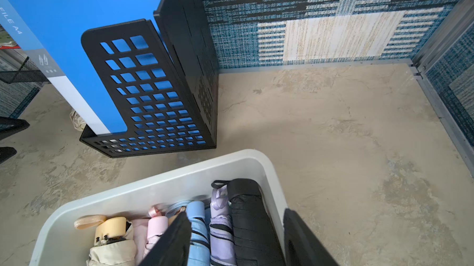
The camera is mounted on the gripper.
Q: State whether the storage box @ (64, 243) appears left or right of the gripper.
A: left
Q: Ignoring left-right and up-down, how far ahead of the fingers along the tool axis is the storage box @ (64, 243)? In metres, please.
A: 0.071 meters
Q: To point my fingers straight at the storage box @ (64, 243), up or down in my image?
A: down
